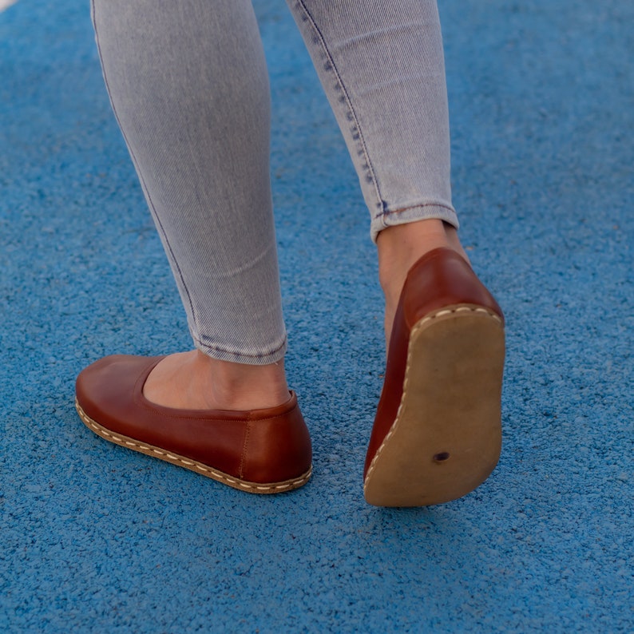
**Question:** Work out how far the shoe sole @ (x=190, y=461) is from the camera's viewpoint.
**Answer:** 111.0 centimetres

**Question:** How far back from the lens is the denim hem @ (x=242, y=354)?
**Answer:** 102.9 centimetres

